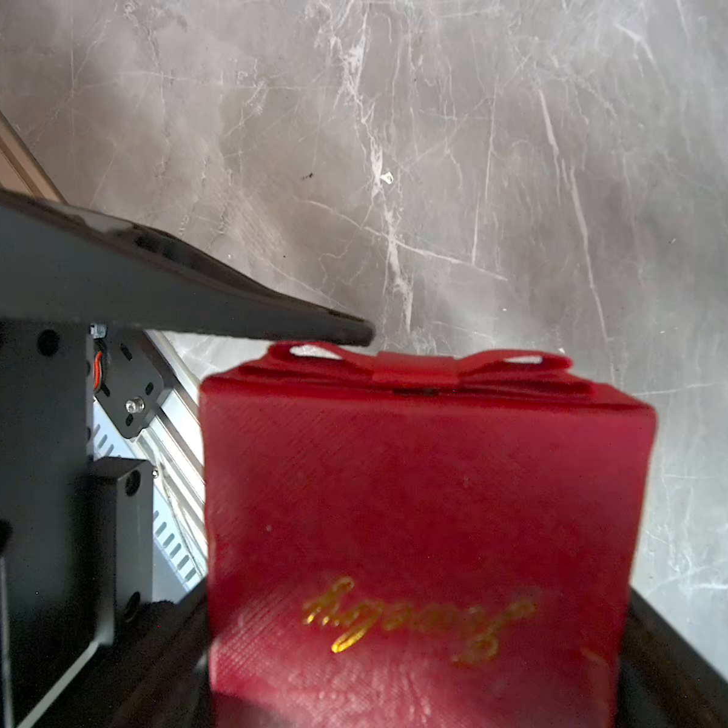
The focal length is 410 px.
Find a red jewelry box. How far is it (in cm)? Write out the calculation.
Position in the image: (425, 494)
Endpoints: (208, 534), (636, 534)
Span in pixels = 636 − 208 = 428 px
Real span ≈ 7.2 cm
Distance from the camera = focal length × real span ÷ span in pixels = 410 × 7.2 ÷ 428 = 6.9 cm
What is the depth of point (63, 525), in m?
0.11
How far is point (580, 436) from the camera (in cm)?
6.6
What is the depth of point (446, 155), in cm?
22.9
